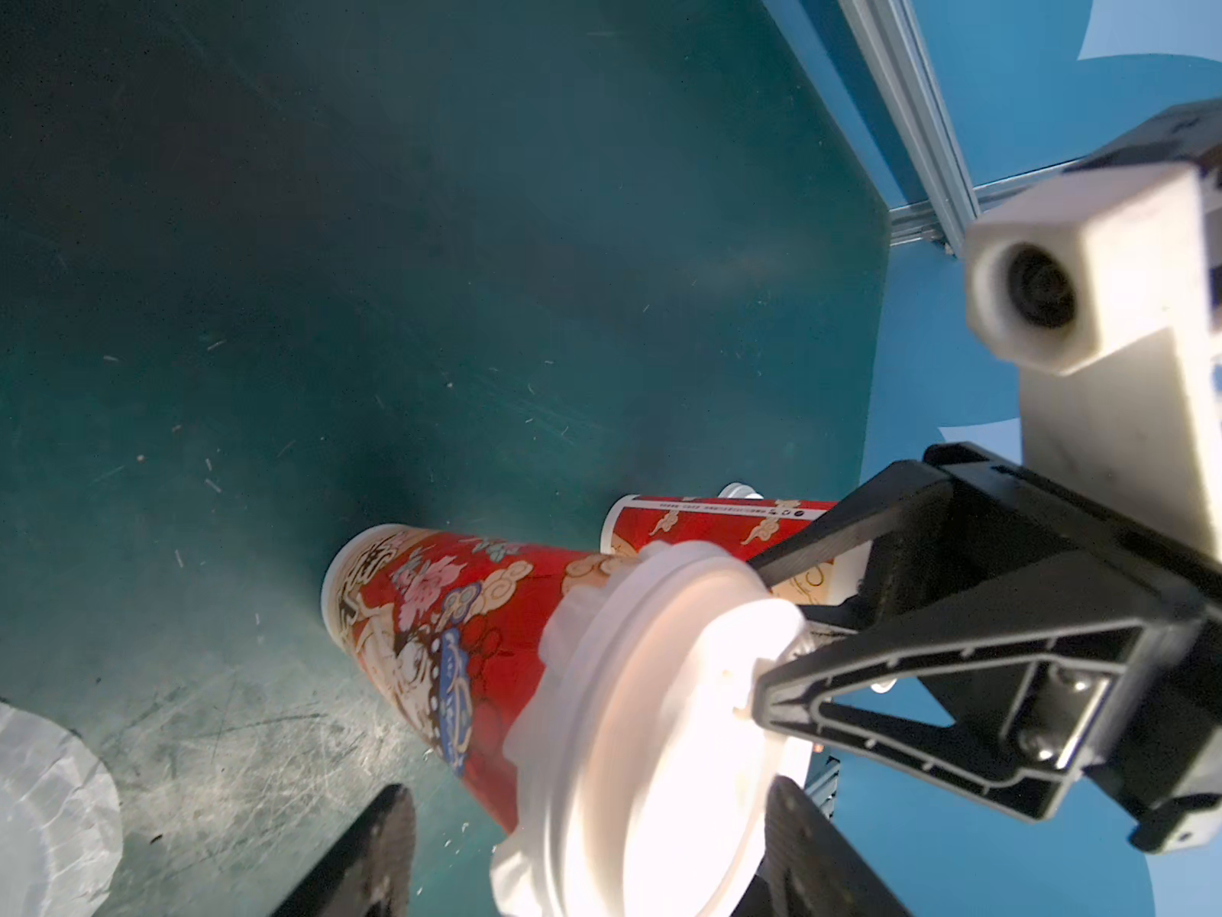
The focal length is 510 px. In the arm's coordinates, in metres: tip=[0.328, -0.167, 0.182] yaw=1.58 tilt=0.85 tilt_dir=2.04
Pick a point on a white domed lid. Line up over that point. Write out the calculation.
White domed lid: at (658, 715)
Going straight down, the gripper lands at: (585, 782)
Error right in the picture ≈ 0.012 m
Error up in the picture ≈ 0.010 m
Picture right, in the arm's axes = (cos(yaw), sin(yaw)) = (cos(1.58), sin(1.58)) = (-0.009, 1.000)
Picture up, in the arm's axes = (-sin(yaw), cos(yaw)) = (-1.000, -0.009)
Move = error right · picture right + error up · picture up = 0.012 · (-0.009, 1.000) + 0.010 · (-1.000, -0.009) = (-0.010, 0.012) m
Target = tip + move = (0.328, -0.167) + (-0.010, 0.012) = (0.318, -0.155) m
Length of the move = √((-0.010)² + 0.012²) = 0.016 m
Lined up already (within 0.02 m)? 0.016 < 0.02, so yes
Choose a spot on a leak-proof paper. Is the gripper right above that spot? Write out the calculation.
Leak-proof paper: at (554, 635)
Going straight down, the gripper lands at: (585, 782)
Error right in the picture ≈ 0.009 m (measured in the arm's xy plane; from this camera angle, the point appears left of the landing spot)
Error up in the picture ≈ 0.019 m
Picture right, in the arm's axes = (cos(yaw), sin(yaw)) = (cos(1.58), sin(1.58)) = (-0.009, 1.000)
Picture up, in the arm's axes = (-sin(yaw), cos(yaw)) = (-1.000, -0.009)
Move = error right · picture right + error up · picture up = 0.009 · (-0.009, 1.000) + 0.019 · (-1.000, -0.009) = (-0.019, 0.009) m
Target = tip + move = (0.328, -0.167) + (-0.019, 0.009) = (0.309, -0.158) m
Length of the move = √((-0.019)² + 0.009²) = 0.021 m
Lined up (within 0.02 m)? 0.021 ≥ 0.02, so no
